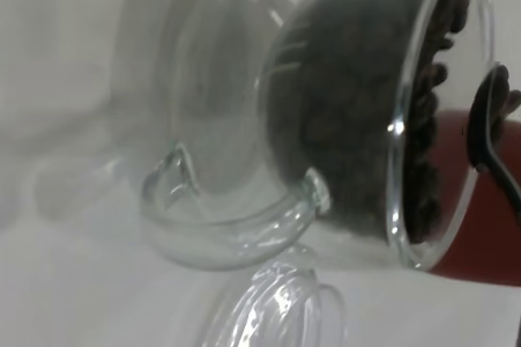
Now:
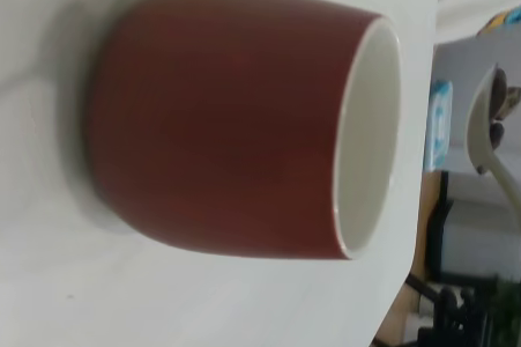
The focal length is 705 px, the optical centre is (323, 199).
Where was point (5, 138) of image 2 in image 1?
hidden
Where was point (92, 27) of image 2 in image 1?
hidden
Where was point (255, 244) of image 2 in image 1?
[485, 261]
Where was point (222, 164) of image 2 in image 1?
[478, 207]
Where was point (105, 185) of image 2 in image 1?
hidden
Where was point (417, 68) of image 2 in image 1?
out of view
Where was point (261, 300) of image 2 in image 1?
[422, 346]
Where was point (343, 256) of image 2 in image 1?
out of view
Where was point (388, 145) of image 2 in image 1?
out of view
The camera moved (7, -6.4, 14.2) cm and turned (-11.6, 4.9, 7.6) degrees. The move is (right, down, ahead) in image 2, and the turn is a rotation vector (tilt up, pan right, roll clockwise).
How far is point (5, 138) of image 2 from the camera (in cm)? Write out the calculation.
Same point in image 1: hidden, so can't triangulate
Depth ≈ 20.3 cm
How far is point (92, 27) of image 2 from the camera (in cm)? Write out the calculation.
Same point in image 1: hidden, so can't triangulate
Depth ≈ 22.9 cm
